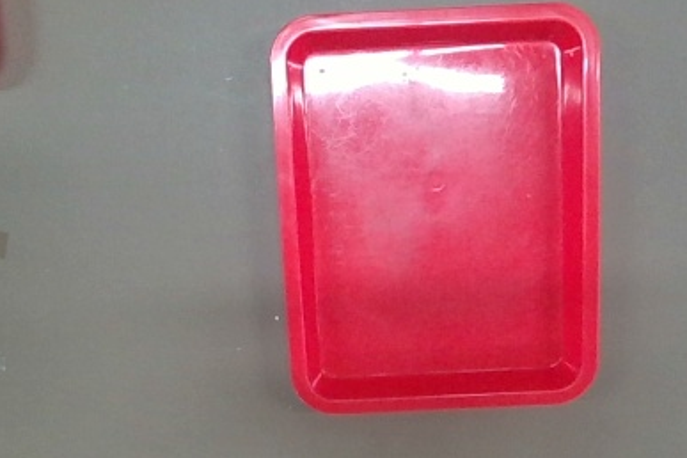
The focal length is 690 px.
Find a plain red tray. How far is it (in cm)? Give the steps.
Position in the image: (434, 229)
Edges: (433, 10), (451, 409)
Size in the image = sqrt((451 - 433)**2 + (409 - 10)**2) = 399 px
Real size ~ 33.1 cm
Depth = focal length * real size / size in the image = 690 * 33.1 / 399 = 57.2 cm
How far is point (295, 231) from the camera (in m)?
0.573
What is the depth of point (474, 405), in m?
0.595
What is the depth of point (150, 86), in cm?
58.6
